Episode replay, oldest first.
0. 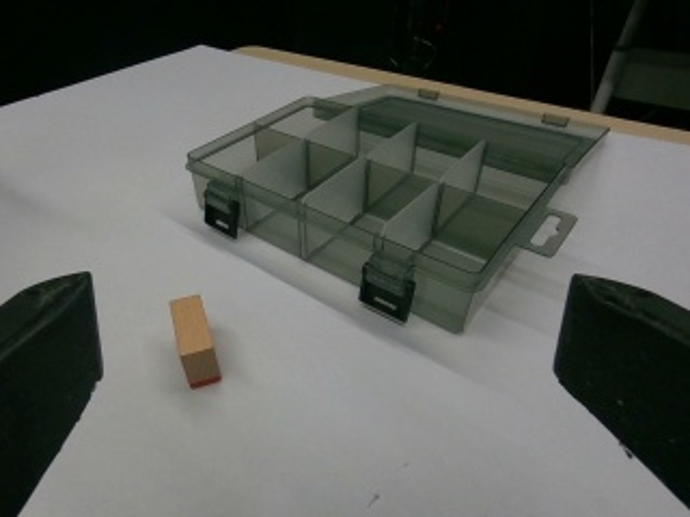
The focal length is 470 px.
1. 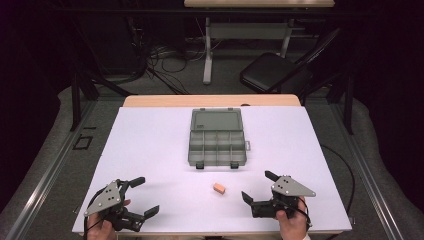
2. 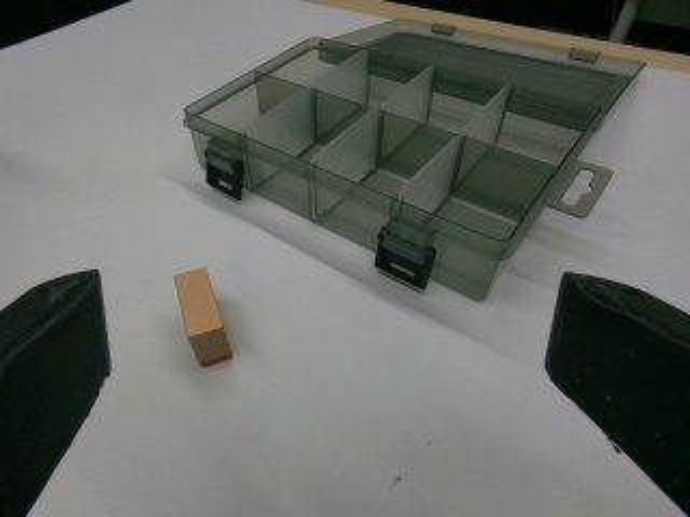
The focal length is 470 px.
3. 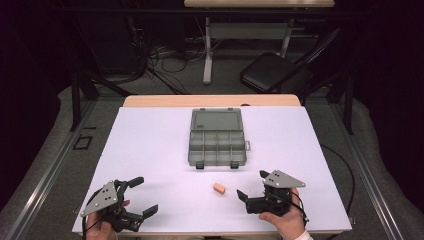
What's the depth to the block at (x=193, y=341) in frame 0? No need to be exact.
20 cm

